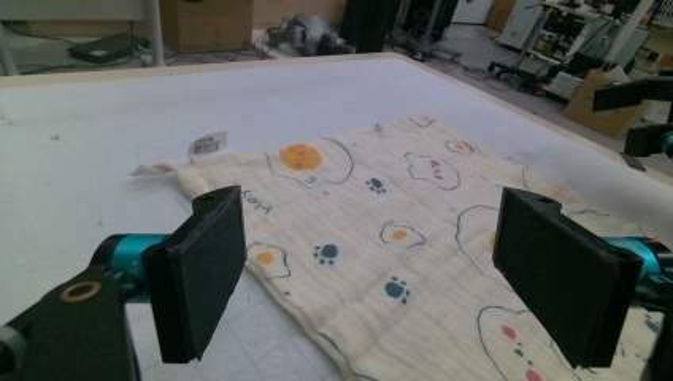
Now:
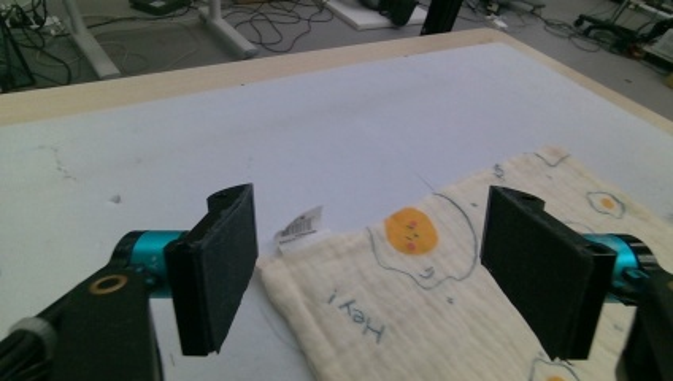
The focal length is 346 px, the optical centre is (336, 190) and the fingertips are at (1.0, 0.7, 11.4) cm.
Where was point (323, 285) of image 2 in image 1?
[224, 178]
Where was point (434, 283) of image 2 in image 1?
[314, 184]
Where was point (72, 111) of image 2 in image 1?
[15, 87]
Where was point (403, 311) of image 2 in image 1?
[288, 198]
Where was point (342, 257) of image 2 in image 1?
[242, 166]
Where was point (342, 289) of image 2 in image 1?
[240, 183]
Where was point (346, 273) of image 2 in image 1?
[245, 176]
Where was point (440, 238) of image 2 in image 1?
[323, 161]
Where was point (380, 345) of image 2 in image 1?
[267, 214]
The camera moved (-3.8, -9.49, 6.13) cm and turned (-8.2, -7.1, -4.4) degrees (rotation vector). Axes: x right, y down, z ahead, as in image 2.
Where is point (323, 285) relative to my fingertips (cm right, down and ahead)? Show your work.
In image 1: (224, 178)
Lens distortion: small
Corrected for the turn = (224, 178) rotated by (8.2, 7.1, 4.4) degrees = (271, 122)
Disparity in y = 122 - 285 = -163 px
Pixels from centre = 122 - 190 = -68 px
Depth = (focal length * move down - pixels from centre * move ahead) / disparity = (346 * (-9.49) - (-68) * 6.13) / (-163) = (-3283.54 - (-416.84)) / (-163) = -2866.7 / (-163) = 17.6 cm
Right of the camera = (x - centre x) * depth / focal length = (323 - 336) * 17.6 / 346 = -0.7 cm
Down from the camera = (y - centre y) * depth / focal length = (285 - 190) * 17.6 / 346 = 4.8 cm
From the fingertips = (right, down, depth) - fingertips = (-0.7, 4.8, 17.6) - (1.0, 0.7, 11.4) = (-1.7, 4.1, 6.2) cm
Between the fingers? no
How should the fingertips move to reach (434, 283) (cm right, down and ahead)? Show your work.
In image 1: (314, 184)
Lens distortion: small
Corrected for the turn = (314, 184) rotated by (8.2, 7.1, 4.4) degrees = (359, 134)
Disparity in y = 134 - 283 = -149 px
Pixels from centre = 134 - 190 = -56 px
Depth = (focal length * move down - pixels from centre * move ahead) / disparity = (346 * (-9.49) - (-56) * 6.13) / (-149) = (-3283.54 - (-343.28)) / (-149) = -2940.26 / (-149) = 19.7 cm
Right of the camera = (x - centre x) * depth / focal length = (434 - 336) * 19.7 / 346 = 5.6 cm
Down from the camera = (y - centre y) * depth / focal length = (283 - 190) * 19.7 / 346 = 5.3 cm
From the fingertips = (right, down, depth) - fingertips = (5.6, 5.3, 19.7) - (1.0, 0.7, 11.4) = (4.6, 4.6, 8.3) cm
Between the fingers? no
